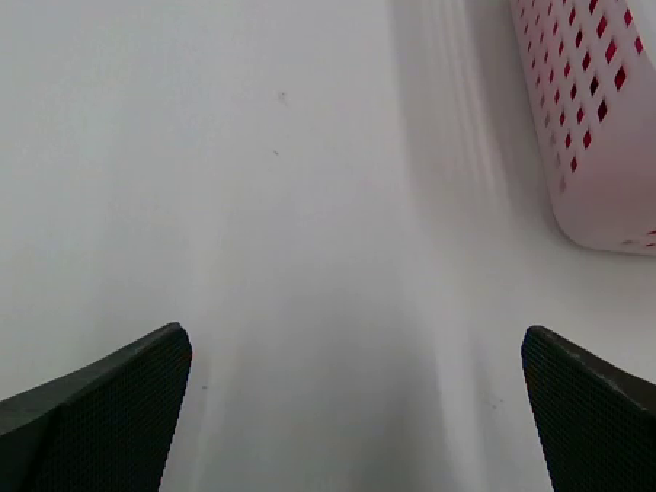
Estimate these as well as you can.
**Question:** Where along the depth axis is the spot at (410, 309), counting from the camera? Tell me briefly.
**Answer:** The scene depth at the spot at (410, 309) is 19.8 cm.

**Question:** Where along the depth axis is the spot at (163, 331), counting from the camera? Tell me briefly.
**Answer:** The scene depth at the spot at (163, 331) is 14.7 cm.

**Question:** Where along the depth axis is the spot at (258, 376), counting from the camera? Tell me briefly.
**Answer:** The scene depth at the spot at (258, 376) is 17.8 cm.

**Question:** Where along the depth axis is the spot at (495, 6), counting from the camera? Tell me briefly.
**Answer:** The scene depth at the spot at (495, 6) is 28.5 cm.

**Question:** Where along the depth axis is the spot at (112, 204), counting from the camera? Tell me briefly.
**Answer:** The scene depth at the spot at (112, 204) is 19.9 cm.

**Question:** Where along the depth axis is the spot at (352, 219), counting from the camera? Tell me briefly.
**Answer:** The scene depth at the spot at (352, 219) is 21.1 cm.

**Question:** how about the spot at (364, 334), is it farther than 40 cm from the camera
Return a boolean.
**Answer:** False

